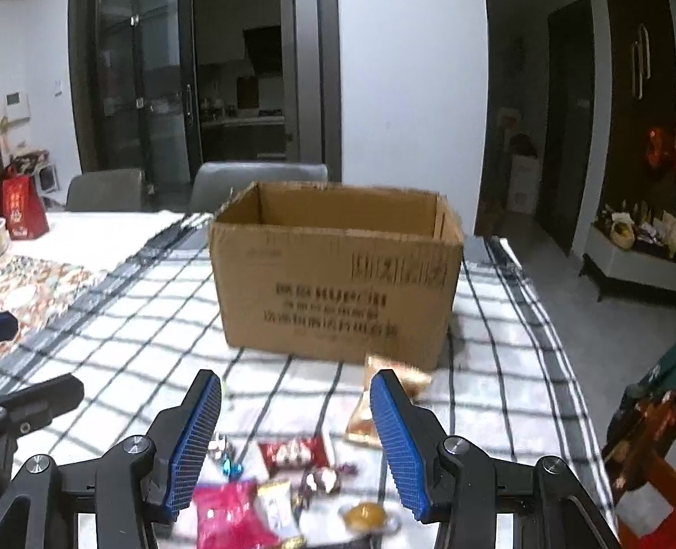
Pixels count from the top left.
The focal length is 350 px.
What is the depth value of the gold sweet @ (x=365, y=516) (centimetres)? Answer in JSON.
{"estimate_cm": 20.1}

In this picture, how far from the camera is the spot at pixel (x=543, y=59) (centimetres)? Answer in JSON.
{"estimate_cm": 246.1}

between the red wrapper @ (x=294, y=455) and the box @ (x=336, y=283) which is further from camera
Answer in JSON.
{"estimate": "box"}

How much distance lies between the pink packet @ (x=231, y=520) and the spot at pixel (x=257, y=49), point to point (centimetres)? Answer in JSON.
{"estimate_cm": 383.5}

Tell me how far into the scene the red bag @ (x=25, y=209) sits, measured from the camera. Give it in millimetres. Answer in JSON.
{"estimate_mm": 646}

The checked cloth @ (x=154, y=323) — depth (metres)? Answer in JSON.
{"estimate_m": 0.405}

